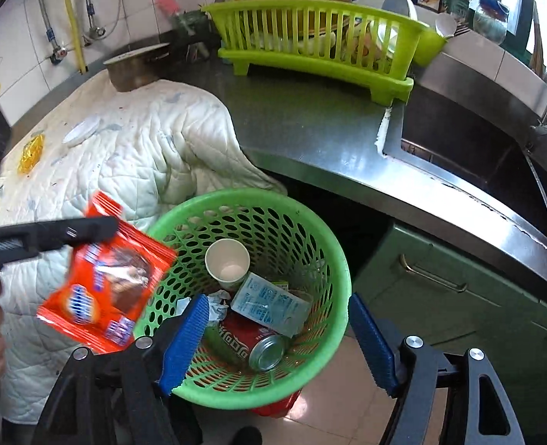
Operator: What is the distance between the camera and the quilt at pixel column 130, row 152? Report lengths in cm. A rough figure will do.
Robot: 28cm
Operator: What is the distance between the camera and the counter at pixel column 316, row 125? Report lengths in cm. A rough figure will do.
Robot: 31cm
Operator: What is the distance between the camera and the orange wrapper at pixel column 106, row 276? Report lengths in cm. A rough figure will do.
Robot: 14cm
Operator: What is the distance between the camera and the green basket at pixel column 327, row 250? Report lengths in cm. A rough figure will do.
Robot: 28cm
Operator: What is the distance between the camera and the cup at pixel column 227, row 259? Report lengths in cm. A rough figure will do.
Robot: 37cm
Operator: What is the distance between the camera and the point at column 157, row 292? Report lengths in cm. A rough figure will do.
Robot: 30cm
